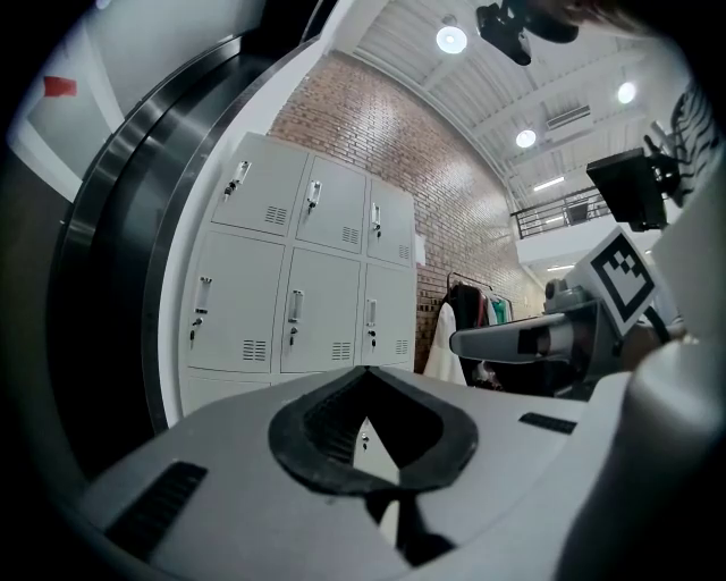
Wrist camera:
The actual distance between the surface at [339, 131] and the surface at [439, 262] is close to 5.2 feet.
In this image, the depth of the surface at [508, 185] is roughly 14.4 feet.
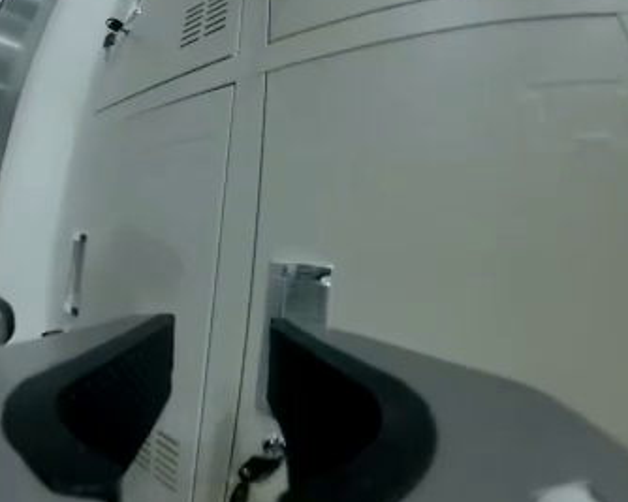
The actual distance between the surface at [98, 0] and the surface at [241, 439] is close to 2.2 feet.
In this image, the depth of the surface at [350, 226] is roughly 0.6 feet.
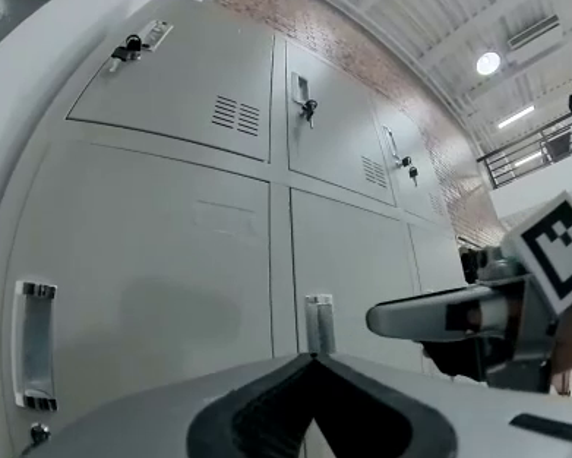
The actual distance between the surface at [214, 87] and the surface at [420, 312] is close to 1.2 feet.
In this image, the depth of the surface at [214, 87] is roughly 1.0 feet.
